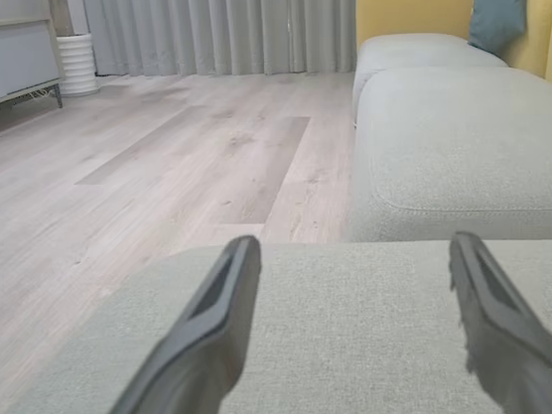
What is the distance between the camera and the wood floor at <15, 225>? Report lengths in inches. Approximately 60.1 in.
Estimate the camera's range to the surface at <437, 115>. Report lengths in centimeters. 94.1 cm or so.
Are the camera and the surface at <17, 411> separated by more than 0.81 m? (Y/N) N
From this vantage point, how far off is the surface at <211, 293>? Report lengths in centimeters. Its depth is about 9.0 cm.
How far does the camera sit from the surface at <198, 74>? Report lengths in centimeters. Estimated at 396.7 cm.
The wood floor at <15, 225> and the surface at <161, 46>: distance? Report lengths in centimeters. Roughly 273.8 cm in a straight line.
